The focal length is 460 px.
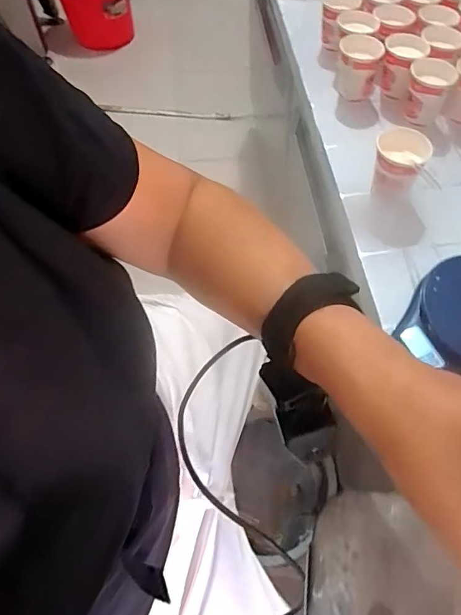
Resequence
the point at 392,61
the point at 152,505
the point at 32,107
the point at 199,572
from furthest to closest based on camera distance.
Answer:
1. the point at 392,61
2. the point at 199,572
3. the point at 152,505
4. the point at 32,107

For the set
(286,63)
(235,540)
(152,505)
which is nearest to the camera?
(152,505)

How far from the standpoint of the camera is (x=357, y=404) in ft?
0.711

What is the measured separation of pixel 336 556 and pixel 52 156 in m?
0.281

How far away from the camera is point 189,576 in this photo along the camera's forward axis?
1.653 feet

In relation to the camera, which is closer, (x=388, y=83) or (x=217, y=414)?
(x=217, y=414)

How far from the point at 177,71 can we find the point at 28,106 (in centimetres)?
218.0

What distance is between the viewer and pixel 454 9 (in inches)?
26.86

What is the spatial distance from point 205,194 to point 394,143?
1.041 feet

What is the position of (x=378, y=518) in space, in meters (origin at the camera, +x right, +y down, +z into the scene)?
(0.096, 0.130, 0.301)

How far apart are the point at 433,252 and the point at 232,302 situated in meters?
0.351

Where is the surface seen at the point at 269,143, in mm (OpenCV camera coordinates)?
(167, -691, 1832)

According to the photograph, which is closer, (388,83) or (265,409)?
(388,83)

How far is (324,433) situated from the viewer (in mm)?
284

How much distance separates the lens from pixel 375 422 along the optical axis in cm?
20.8

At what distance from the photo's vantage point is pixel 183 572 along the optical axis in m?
0.506

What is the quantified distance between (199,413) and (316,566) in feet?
1.014

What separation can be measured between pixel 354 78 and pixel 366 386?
594 millimetres

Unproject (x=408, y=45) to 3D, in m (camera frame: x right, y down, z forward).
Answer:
(0.277, -0.408, 0.632)

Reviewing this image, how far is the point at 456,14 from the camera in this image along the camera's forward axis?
26.63 inches

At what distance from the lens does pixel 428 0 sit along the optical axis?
69.1cm

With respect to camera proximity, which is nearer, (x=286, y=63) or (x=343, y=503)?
(x=343, y=503)

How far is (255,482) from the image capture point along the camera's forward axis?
1.145 meters
